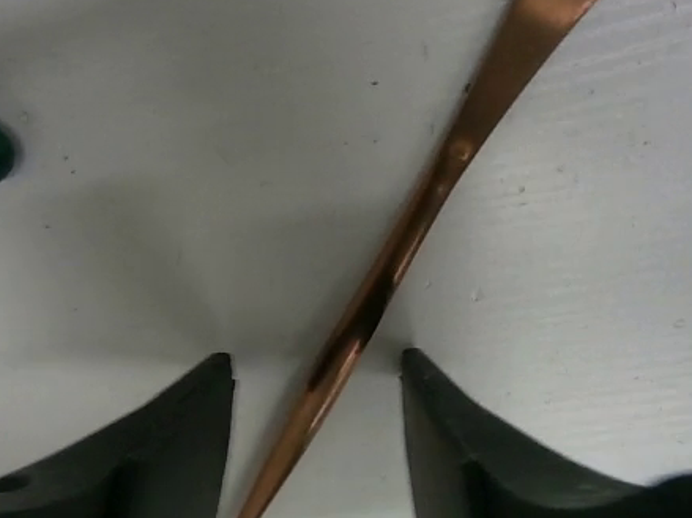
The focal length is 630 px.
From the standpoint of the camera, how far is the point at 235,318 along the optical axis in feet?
0.470

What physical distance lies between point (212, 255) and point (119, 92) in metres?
0.038

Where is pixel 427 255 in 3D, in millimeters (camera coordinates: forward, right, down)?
(133, 17, -1)

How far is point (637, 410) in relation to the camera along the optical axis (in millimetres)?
153

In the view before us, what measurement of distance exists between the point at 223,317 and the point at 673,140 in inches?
3.93

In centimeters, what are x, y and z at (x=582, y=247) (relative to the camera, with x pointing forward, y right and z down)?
(13.0, 4.9, -0.2)

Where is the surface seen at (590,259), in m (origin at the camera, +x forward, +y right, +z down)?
(0.131, 0.051, 0.000)

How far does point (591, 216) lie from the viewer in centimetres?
12.6

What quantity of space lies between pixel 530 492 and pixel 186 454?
0.053m

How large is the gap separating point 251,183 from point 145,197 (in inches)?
0.89

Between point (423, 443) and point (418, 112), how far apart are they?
0.199ft

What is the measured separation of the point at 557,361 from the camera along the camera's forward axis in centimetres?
14.6

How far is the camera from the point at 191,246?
0.134 m

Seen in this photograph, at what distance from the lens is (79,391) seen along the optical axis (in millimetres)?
157

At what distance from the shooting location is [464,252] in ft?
0.433

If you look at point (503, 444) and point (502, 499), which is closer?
point (502, 499)

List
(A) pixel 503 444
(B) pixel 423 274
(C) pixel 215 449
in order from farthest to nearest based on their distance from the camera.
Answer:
(B) pixel 423 274, (C) pixel 215 449, (A) pixel 503 444

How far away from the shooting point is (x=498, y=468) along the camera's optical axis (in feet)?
0.251

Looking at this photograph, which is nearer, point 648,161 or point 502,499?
point 502,499

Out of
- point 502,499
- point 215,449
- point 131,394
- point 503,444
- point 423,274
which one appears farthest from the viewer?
point 131,394

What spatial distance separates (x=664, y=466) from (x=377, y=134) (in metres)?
0.120

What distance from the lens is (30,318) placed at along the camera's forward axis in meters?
0.146

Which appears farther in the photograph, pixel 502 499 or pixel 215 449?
pixel 215 449
